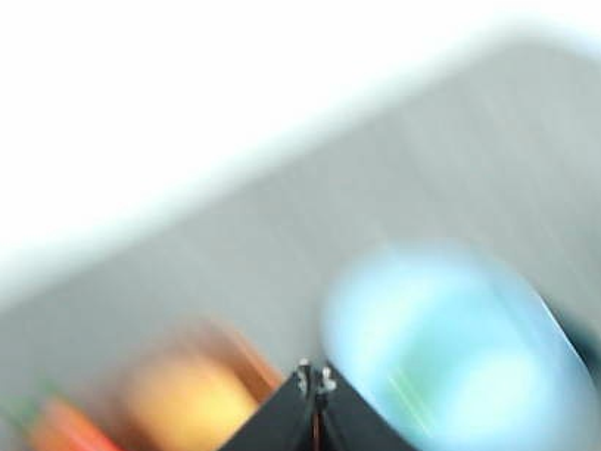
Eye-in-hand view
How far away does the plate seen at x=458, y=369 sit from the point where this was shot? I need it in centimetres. 57.9 cm.
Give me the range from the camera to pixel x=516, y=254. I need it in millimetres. 688 mm.
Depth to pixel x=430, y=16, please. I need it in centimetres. 94.5 cm.
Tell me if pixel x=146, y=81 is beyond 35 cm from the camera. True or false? True.
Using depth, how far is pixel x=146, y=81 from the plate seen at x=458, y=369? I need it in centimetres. 43.8 cm.
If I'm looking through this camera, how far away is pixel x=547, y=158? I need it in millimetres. 800 mm.
